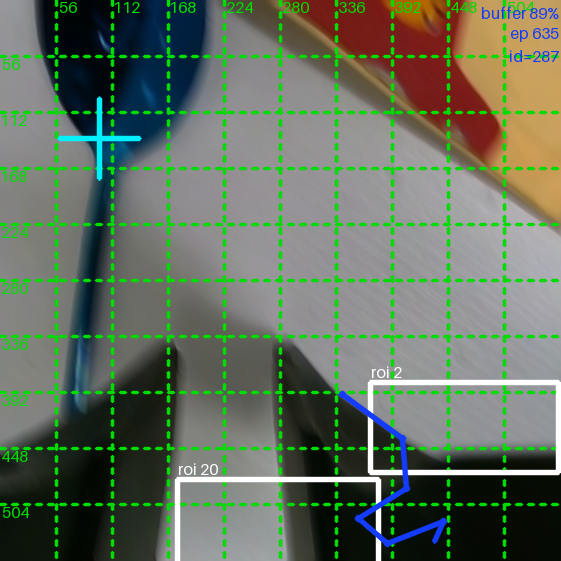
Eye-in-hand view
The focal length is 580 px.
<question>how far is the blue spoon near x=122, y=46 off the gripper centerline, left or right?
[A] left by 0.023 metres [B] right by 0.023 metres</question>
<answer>A</answer>
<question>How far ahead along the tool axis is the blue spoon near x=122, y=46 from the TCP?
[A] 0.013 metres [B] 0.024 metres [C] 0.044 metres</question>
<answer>C</answer>
